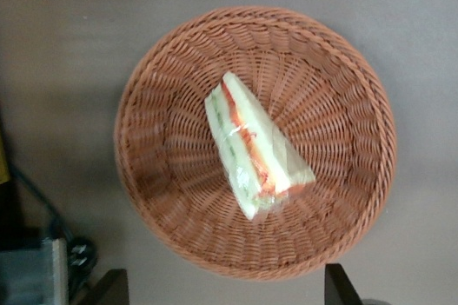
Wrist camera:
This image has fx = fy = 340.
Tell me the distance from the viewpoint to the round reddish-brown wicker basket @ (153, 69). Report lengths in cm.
Around 33.6 cm
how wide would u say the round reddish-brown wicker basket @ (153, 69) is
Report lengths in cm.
Around 28.9 cm
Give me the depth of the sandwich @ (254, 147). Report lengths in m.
Around 0.293 m
